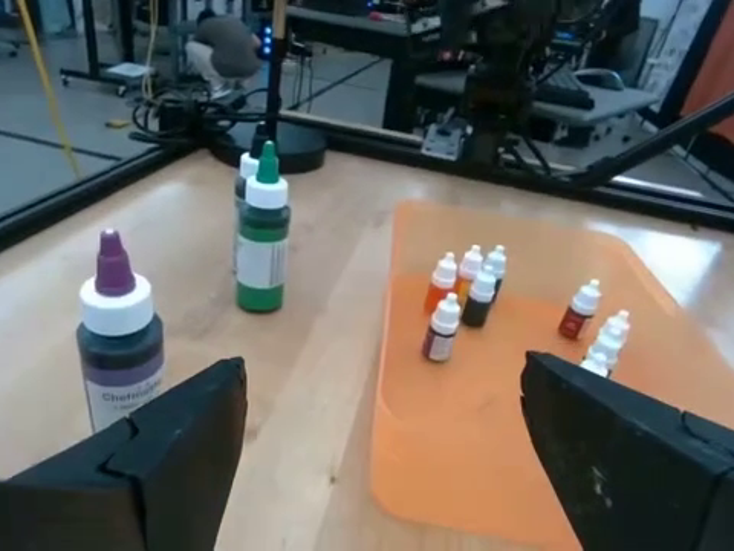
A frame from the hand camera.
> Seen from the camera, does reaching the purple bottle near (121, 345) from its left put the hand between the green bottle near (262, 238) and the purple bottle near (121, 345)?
No
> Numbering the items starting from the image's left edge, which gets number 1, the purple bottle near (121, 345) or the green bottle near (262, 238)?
The purple bottle
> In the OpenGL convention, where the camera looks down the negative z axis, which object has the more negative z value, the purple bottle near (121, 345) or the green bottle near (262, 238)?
The green bottle
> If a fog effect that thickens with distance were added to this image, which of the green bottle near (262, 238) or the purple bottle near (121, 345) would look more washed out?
The green bottle
